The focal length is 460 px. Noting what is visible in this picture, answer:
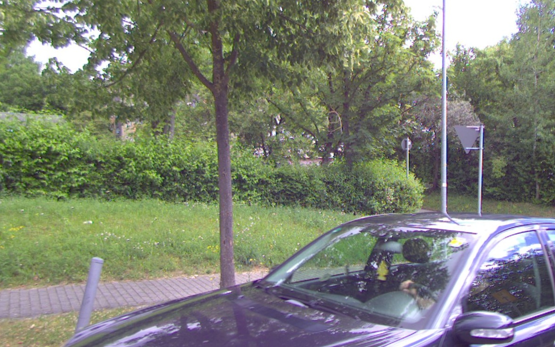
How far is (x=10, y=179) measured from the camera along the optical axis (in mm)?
10397

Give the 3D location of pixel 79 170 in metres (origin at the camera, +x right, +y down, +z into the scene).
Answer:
(-4.27, -0.05, 10.34)

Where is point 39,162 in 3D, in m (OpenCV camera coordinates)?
(-4.93, -0.20, 9.96)

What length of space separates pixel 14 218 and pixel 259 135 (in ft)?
45.9

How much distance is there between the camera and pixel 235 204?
452 inches

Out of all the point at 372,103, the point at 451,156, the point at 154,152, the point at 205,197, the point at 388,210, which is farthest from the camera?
the point at 451,156

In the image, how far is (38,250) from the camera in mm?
7252

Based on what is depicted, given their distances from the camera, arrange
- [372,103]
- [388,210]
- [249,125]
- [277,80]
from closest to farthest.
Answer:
[277,80], [372,103], [388,210], [249,125]

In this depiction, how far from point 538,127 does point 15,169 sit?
66.2ft

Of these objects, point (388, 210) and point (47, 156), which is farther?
point (388, 210)

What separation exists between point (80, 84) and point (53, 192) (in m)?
5.54

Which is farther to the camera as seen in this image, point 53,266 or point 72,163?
point 72,163

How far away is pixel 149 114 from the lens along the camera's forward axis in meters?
5.34

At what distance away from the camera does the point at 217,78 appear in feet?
16.6

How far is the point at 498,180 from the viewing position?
22673 mm

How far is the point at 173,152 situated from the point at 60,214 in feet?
10.6

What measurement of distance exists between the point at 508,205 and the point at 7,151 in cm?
2026

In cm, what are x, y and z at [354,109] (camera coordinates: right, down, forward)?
(235, -184, 1387)

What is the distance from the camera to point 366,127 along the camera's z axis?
13503 millimetres

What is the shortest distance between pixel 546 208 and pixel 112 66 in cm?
2104

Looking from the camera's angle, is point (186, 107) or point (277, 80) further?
point (186, 107)

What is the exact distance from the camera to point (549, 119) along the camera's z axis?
20142mm

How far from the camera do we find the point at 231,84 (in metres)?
5.14
